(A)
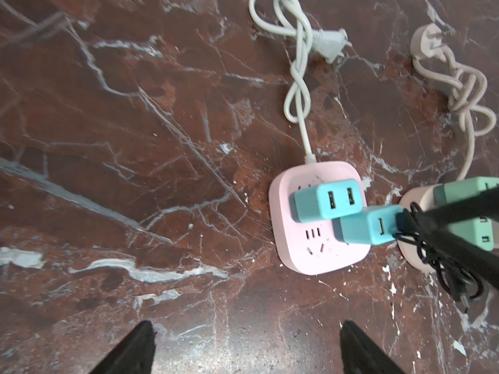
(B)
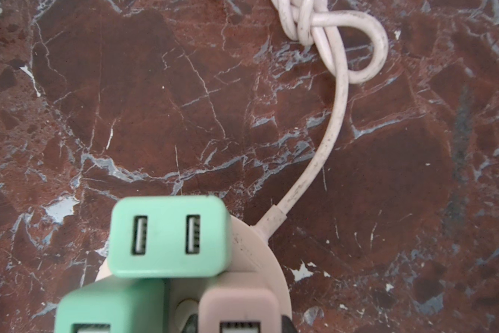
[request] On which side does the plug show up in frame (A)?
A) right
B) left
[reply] A) right
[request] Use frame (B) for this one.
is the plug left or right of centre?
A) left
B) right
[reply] A) left
